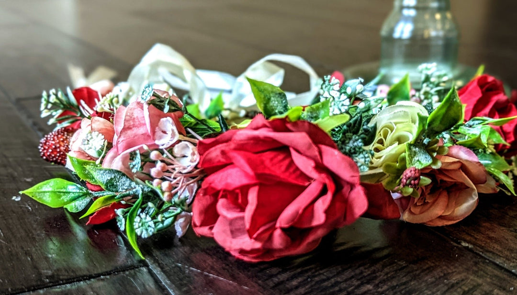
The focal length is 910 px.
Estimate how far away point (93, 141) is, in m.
0.417
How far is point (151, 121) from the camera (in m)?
0.397
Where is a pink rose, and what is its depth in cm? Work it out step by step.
Pixel: (447, 190)
Edges: (406, 221), (482, 164)
Span in the image = √((482 − 406)² + (221 − 164)²) = 95 px
Actual span ≈ 4.3 cm
Depth = focal length × actual span ÷ span in the image = 910 × 4.3 ÷ 95 = 41.2 cm
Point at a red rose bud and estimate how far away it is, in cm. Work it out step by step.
Pixel: (275, 189)
Edges: (194, 200), (358, 180)
Span in the image = √((358 − 194)² + (200 − 180)²) = 165 px
Actual span ≈ 6.7 cm
Depth = focal length × actual span ÷ span in the image = 910 × 6.7 ÷ 165 = 37.0 cm
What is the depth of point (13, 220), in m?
0.436
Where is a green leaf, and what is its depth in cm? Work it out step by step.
Pixel: (57, 192)
Edges: (19, 192), (89, 192)
Span in the image = 89 − 19 = 70 px
Actual span ≈ 3.2 cm
Depth = focal length × actual span ÷ span in the image = 910 × 3.2 ÷ 70 = 41.6 cm
